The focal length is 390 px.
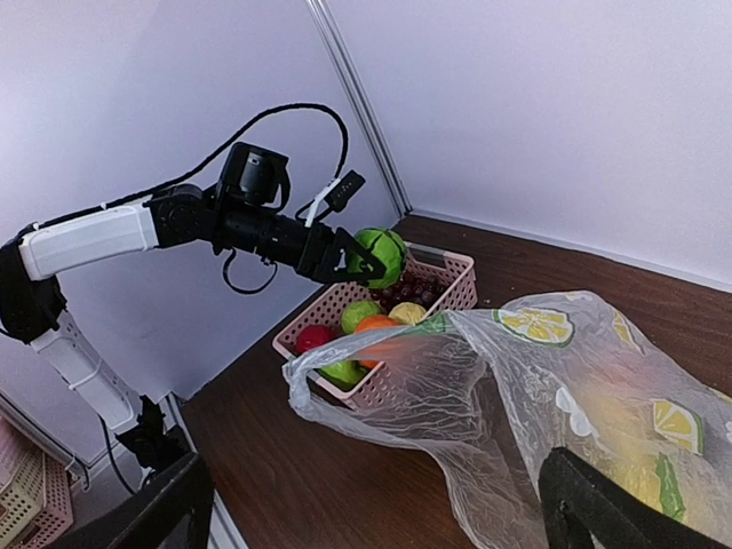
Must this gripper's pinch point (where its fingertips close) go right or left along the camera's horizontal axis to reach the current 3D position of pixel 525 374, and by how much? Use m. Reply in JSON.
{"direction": "right", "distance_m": 0.096}

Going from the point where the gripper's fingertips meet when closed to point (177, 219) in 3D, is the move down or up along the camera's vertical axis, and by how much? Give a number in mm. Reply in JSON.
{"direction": "up", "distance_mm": 113}

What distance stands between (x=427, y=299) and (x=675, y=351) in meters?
0.391

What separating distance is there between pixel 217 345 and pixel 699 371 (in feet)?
2.836

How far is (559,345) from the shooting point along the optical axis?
238mm

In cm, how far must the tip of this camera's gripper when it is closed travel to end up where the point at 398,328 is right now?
19.1

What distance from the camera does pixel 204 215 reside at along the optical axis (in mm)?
399

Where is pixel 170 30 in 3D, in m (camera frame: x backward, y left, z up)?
(-0.561, 0.375, 0.452)

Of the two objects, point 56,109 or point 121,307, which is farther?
point 121,307

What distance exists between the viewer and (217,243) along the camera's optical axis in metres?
0.432

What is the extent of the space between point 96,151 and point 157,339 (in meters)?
0.384

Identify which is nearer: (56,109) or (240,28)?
(56,109)

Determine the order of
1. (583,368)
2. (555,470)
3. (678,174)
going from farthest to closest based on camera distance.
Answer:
(678,174) > (583,368) > (555,470)

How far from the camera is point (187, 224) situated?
0.395m

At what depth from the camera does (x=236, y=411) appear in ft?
2.087

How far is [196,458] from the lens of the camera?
87 mm

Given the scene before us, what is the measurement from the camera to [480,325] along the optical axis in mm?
254

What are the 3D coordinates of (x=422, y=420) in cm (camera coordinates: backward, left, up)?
(-35.3, -4.9, -14.3)

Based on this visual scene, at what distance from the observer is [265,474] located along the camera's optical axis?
50.7 cm

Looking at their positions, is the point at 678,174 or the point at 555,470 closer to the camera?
the point at 555,470

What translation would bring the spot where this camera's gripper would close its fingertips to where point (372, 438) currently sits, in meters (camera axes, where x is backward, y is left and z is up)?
(-0.232, 0.001, -0.094)

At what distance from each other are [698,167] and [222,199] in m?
0.622

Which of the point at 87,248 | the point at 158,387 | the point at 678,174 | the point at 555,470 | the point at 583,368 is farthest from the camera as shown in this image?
the point at 158,387

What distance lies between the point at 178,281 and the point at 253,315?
0.613 feet

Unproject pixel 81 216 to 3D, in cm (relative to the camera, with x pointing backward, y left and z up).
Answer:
(-35.5, 33.1, 6.3)

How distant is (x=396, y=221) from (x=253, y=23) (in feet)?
1.990

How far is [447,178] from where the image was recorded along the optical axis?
2.683ft
